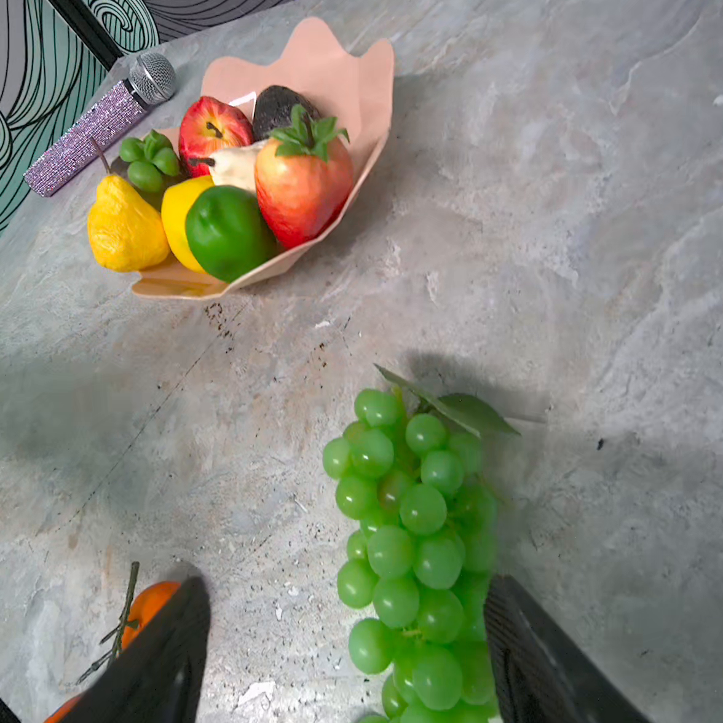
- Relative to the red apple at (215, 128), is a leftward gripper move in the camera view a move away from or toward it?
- Toward
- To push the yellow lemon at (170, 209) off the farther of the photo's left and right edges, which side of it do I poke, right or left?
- Left
